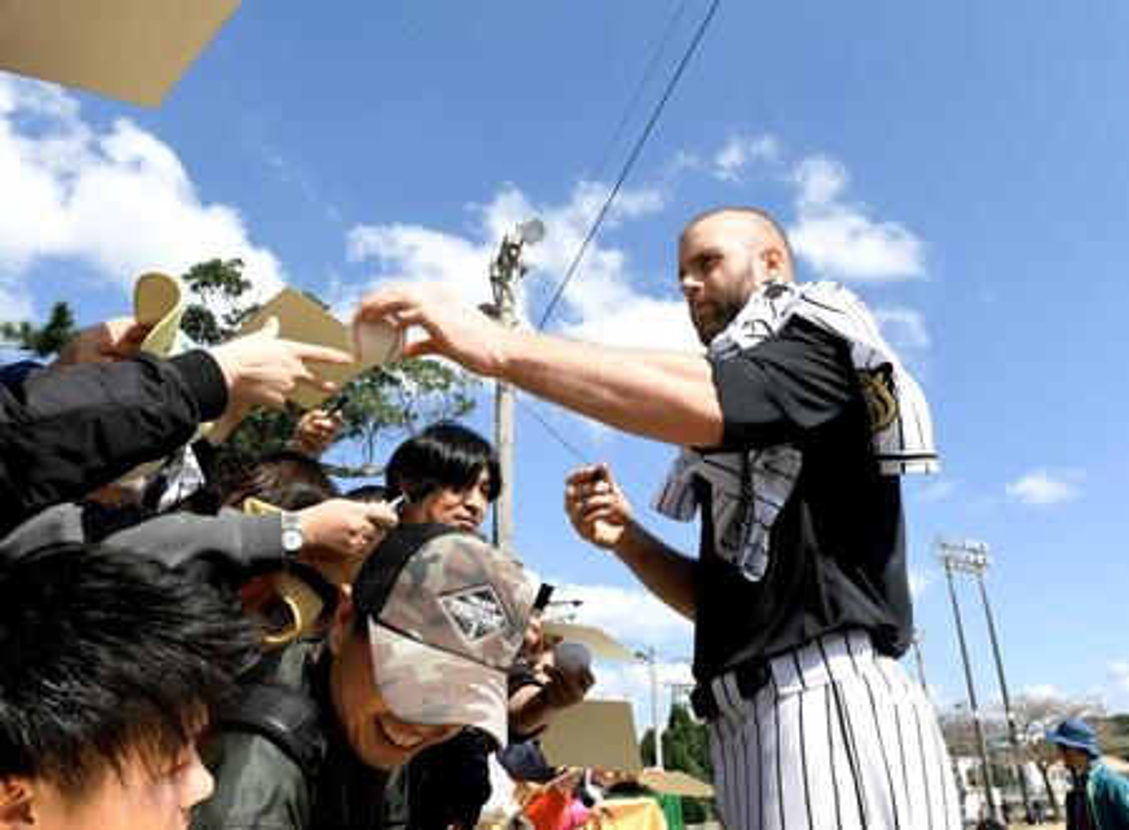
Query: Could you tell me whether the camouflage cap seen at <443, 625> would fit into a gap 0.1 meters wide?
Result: Nope
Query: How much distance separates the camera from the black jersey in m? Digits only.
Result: 2.15
